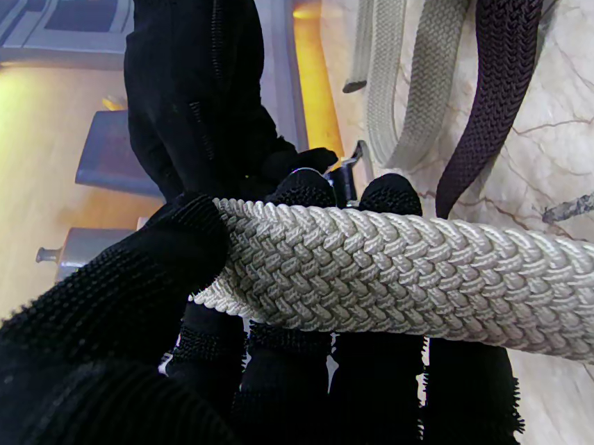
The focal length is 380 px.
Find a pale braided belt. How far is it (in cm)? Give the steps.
Pixel: (333, 269)
Endpoints: (465, 339), (488, 225)
Size in the image = sqrt((488 - 465)^2 + (339 - 225)^2) = 116 px
Physical size: about 3.0 cm
Depth = focal length * physical size / size in the image = 380 * 3.0 / 116 = 9.8 cm
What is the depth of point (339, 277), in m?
0.098
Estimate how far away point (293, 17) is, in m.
0.839
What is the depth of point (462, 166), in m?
0.262
